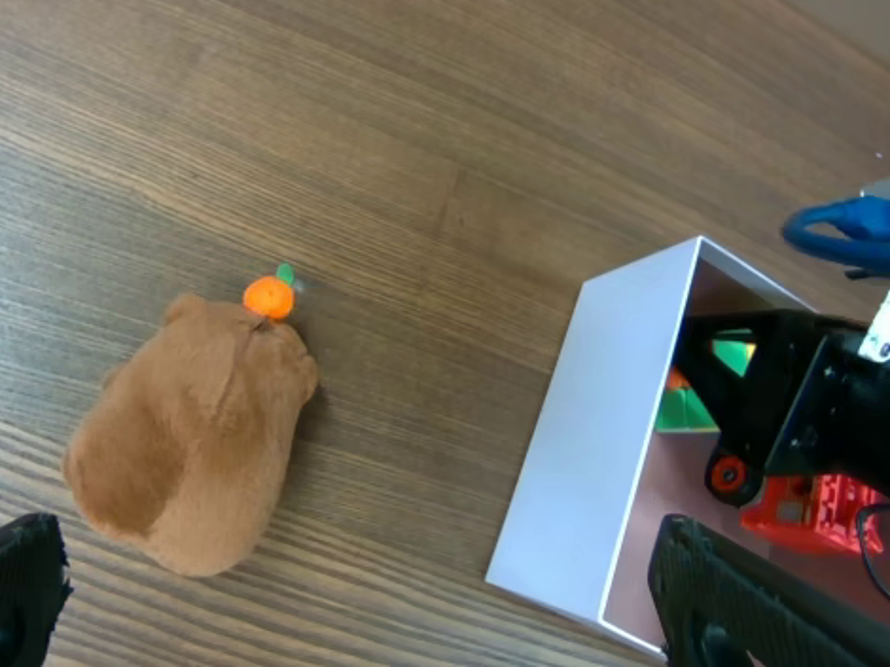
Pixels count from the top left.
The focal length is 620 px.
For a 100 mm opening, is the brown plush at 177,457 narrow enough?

Yes

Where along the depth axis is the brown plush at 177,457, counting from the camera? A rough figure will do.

That's 0.22 m.

